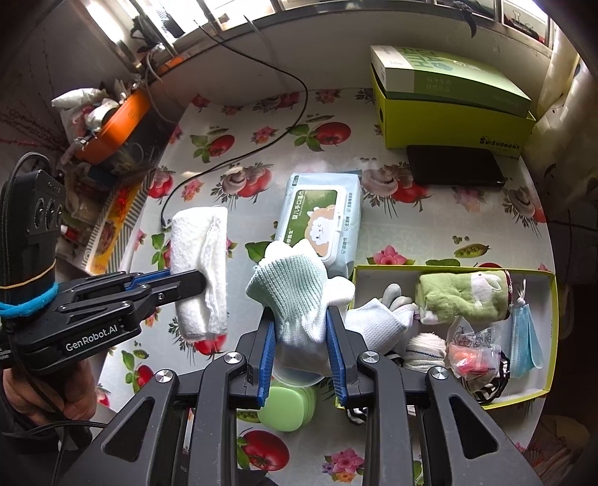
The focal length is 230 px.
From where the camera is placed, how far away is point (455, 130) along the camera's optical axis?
0.826 ft

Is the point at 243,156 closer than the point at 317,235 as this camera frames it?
No

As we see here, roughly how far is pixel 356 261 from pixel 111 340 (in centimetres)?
25.9

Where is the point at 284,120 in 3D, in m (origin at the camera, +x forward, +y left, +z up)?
(0.424, 0.029, 0.280)

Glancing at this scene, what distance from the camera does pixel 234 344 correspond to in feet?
0.928

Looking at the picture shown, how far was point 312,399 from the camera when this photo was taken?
0.200m

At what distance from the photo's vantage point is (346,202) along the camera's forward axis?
240 mm

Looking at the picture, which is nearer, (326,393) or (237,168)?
(326,393)

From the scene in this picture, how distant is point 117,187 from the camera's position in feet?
1.838

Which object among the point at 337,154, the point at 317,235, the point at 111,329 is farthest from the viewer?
the point at 337,154

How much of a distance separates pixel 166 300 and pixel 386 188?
29.7 centimetres

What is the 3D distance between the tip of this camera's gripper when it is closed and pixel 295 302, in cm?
1.7

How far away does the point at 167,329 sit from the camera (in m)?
0.325

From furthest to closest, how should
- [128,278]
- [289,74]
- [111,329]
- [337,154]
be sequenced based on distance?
[289,74] → [337,154] → [128,278] → [111,329]

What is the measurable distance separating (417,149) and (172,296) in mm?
371

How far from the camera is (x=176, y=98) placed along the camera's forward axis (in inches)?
17.97

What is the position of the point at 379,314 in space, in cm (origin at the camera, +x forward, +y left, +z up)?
(19.4, -7.3, -5.4)

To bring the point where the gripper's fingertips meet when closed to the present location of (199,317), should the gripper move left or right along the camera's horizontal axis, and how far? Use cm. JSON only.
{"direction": "left", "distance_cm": 7.6}

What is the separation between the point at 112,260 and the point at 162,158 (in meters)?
0.269

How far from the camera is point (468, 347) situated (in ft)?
0.539

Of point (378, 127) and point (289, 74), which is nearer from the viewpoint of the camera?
point (378, 127)

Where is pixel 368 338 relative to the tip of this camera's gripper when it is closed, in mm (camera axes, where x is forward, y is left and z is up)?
(55, -59, -37)

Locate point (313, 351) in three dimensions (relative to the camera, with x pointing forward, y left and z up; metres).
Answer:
(0.117, -0.008, -0.053)

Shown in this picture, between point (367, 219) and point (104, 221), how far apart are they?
76.0 centimetres

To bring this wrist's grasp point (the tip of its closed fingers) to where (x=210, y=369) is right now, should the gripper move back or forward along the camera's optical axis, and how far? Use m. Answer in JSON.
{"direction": "back", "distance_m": 0.058}

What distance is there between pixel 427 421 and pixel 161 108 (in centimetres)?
76.1

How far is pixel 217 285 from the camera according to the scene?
0.529 feet
